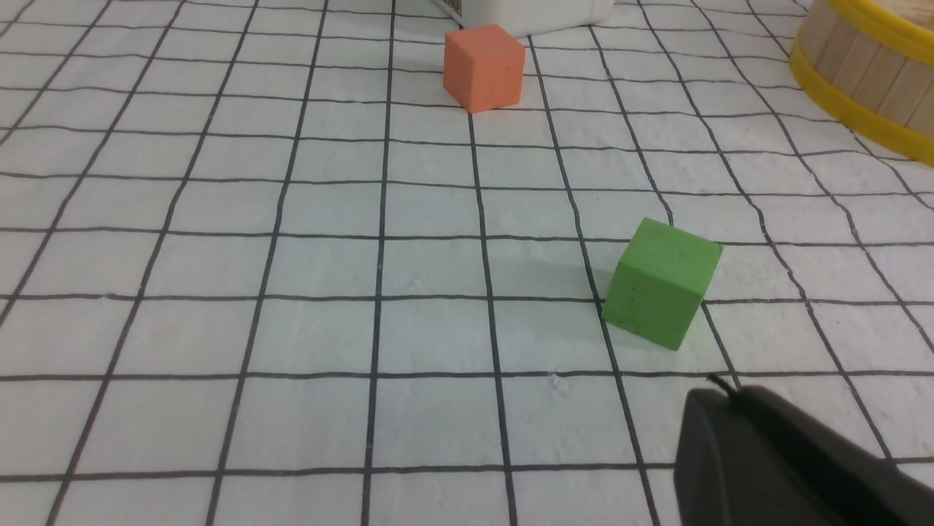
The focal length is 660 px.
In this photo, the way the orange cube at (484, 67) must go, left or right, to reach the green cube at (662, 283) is right.
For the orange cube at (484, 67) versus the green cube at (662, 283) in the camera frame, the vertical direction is up.
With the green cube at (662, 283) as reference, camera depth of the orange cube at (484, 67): farther.
